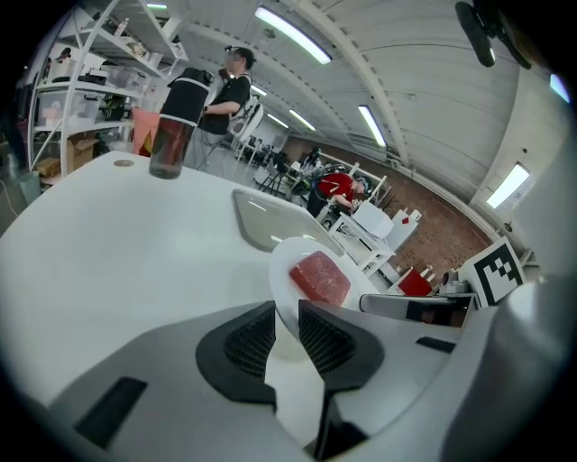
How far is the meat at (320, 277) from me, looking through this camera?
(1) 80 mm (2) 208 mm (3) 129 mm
(3) 129 mm
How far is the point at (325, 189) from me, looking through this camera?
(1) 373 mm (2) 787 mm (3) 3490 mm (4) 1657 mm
(4) 1657 mm
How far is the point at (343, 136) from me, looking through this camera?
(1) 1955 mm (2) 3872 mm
(2) 3872 mm
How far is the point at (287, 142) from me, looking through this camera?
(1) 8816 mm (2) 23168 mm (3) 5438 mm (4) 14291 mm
(3) 5438 mm
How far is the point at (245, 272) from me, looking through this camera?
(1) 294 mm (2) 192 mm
(2) 192 mm
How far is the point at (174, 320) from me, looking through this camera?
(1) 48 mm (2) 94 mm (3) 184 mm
(2) 94 mm
